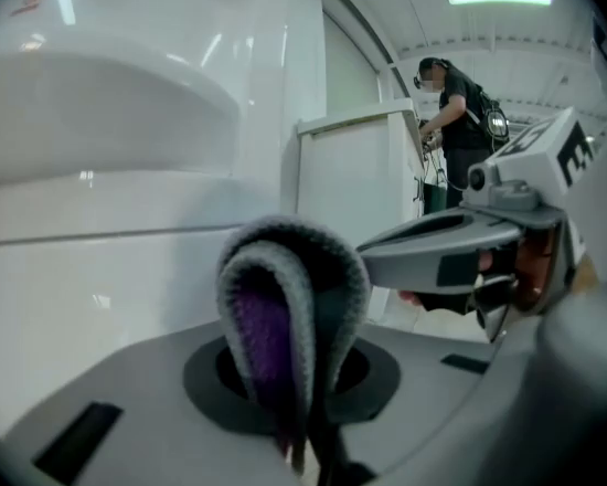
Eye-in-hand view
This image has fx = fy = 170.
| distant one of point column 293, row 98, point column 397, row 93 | point column 397, row 93 |
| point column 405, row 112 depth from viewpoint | 41 centimetres |
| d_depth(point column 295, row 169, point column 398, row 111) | 31 centimetres |
